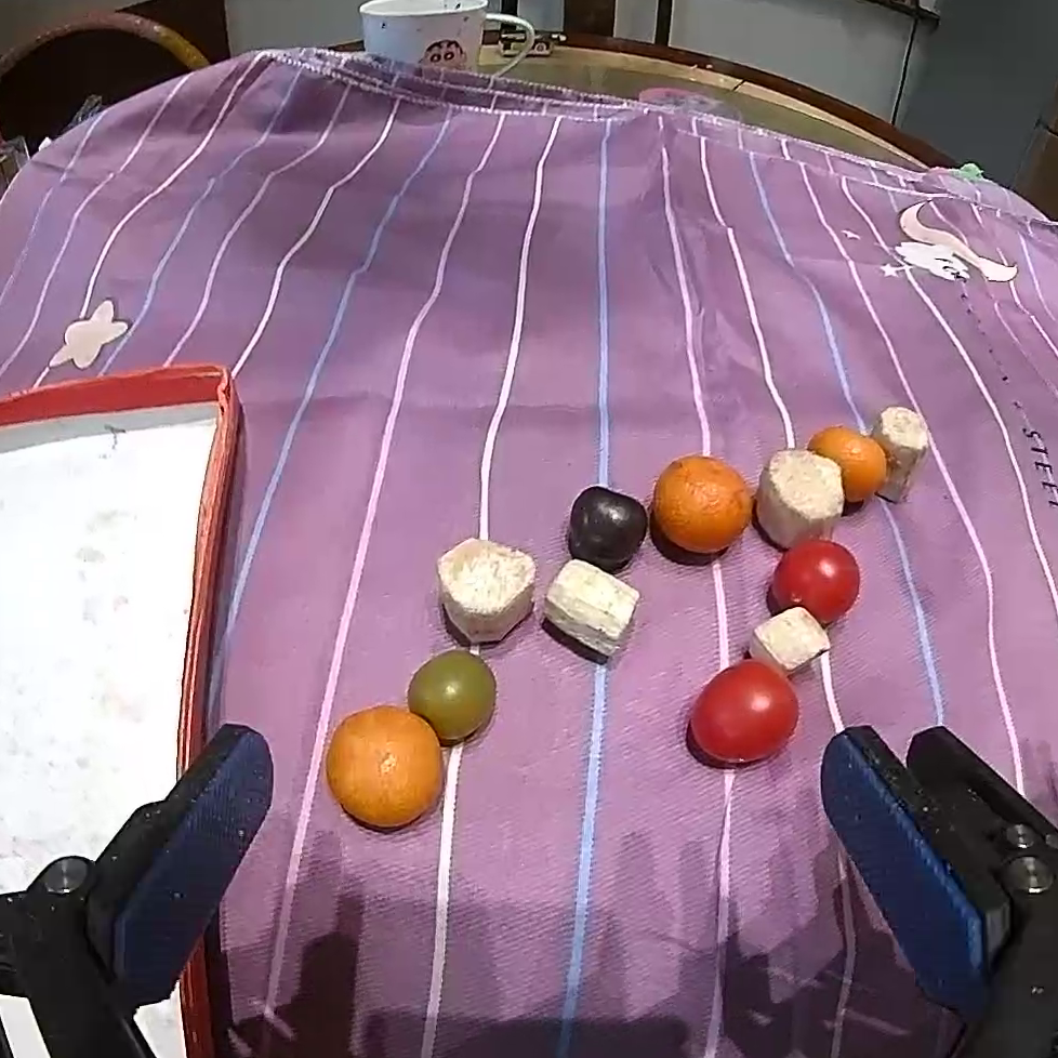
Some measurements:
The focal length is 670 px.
After turning this image 90 degrees to the left, is the big orange mandarin seen at (703, 505) in the bottom or top half?
top
If the picture were reflected across its vertical centre line, is the big orange mandarin seen at (703, 505) then to the left or right of the green fruit seen at (451, 690)?
left
